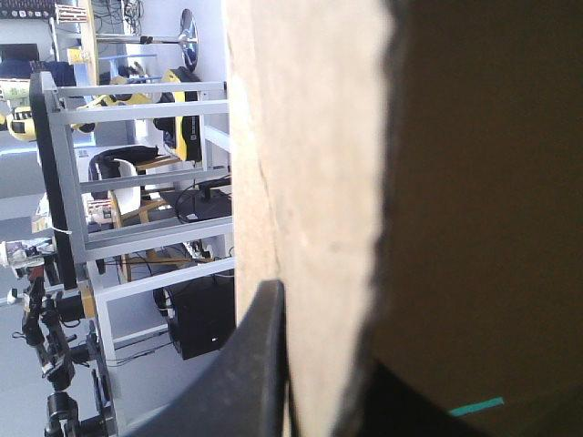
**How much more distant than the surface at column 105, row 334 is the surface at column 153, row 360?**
With the surface at column 105, row 334 set to zero depth, the surface at column 153, row 360 sits at 0.48m.

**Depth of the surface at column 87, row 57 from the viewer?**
The picture puts the surface at column 87, row 57 at a depth of 3.28m.

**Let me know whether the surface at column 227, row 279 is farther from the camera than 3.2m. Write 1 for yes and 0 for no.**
0

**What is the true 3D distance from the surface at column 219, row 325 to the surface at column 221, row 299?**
Going straight from the surface at column 219, row 325 to the surface at column 221, row 299 covers 0.14m.

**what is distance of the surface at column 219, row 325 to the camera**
The surface at column 219, row 325 appears at a camera distance of 2.40m.

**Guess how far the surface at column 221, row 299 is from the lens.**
Seen from the camera, the surface at column 221, row 299 lies at a depth of 2.38m.

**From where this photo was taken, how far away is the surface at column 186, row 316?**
The surface at column 186, row 316 sits 2.33m from the camera.

